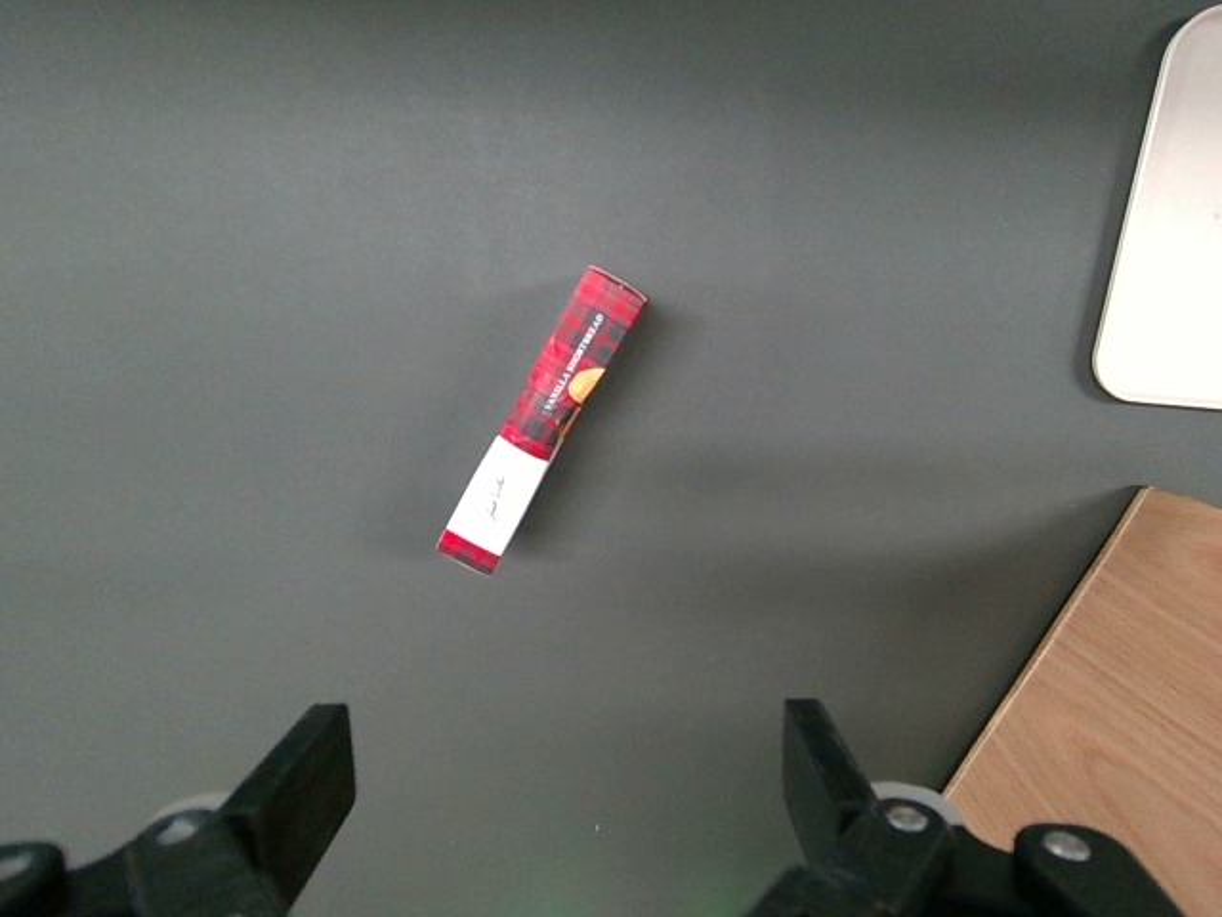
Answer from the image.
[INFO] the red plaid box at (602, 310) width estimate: 3.7cm
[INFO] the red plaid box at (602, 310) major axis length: 21.3cm
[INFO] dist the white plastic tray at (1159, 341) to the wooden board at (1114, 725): 28.1cm
